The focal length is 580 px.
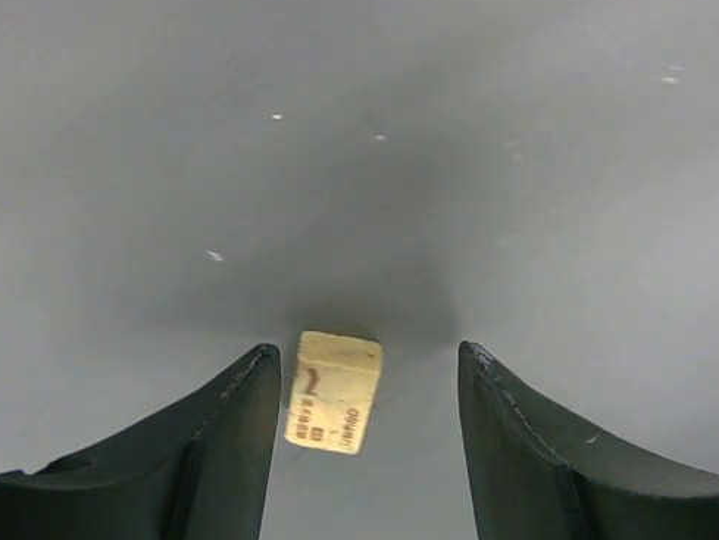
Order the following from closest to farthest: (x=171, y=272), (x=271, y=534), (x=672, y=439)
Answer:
(x=171, y=272), (x=672, y=439), (x=271, y=534)

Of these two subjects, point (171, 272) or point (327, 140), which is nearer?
point (327, 140)

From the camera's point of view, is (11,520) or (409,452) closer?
(11,520)

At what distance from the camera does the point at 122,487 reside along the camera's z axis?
0.06m

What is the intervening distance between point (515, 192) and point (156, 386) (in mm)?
117

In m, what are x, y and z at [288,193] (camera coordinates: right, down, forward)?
(-0.017, -0.018, 0.138)

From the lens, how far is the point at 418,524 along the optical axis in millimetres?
202

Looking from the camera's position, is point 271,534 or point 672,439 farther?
point 271,534

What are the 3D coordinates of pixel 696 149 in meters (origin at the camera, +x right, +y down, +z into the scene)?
(0.076, -0.027, 0.128)

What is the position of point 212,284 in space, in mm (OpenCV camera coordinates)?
(-39, 4, 152)

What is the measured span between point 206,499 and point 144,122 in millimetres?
85

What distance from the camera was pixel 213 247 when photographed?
14.6cm

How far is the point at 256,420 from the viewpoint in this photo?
0.404ft

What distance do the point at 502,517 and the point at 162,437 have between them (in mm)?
59

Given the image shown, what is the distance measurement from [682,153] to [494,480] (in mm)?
84

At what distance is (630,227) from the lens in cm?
13.9

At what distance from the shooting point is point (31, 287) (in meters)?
0.15

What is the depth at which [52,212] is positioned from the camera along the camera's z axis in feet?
0.47

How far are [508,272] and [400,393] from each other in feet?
0.16

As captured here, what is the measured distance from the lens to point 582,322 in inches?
6.05

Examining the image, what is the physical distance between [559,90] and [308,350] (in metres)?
0.09

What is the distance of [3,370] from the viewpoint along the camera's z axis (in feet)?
0.56

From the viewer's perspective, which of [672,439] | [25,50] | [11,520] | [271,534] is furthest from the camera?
[271,534]
